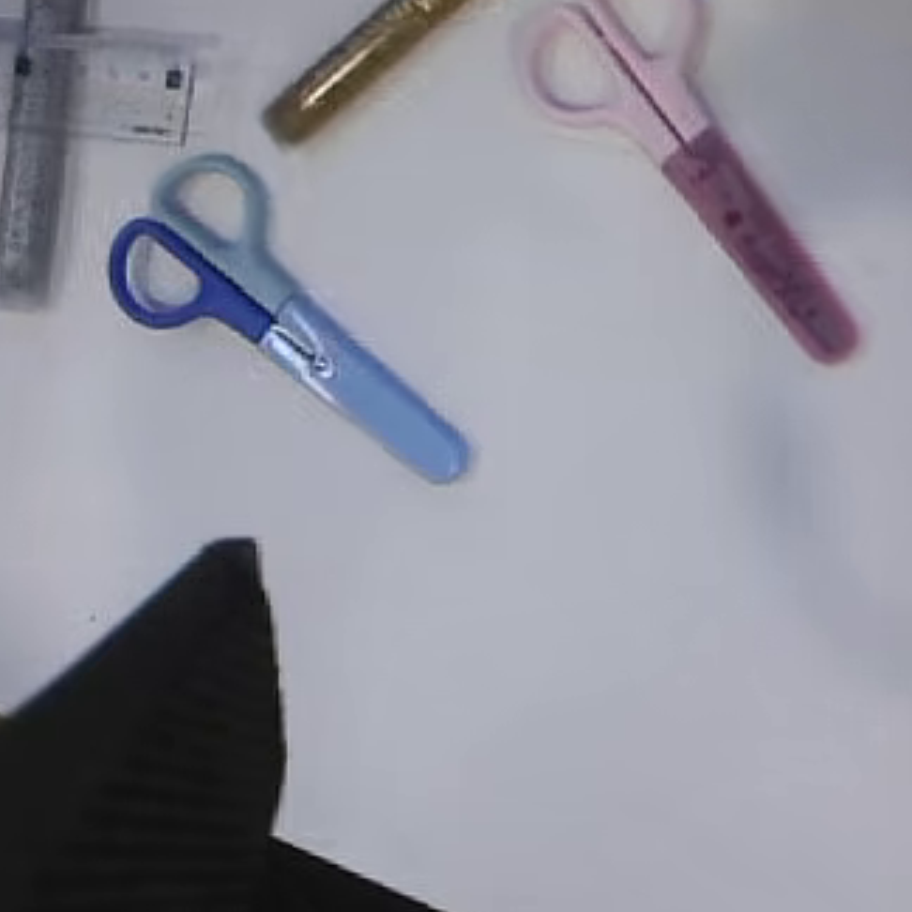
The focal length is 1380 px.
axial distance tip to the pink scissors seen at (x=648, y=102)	259mm
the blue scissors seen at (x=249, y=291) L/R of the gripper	left
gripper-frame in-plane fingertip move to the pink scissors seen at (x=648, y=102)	right 18mm; down 37mm
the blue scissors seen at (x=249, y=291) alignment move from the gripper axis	left 96mm; down 93mm
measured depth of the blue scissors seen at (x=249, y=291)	395mm
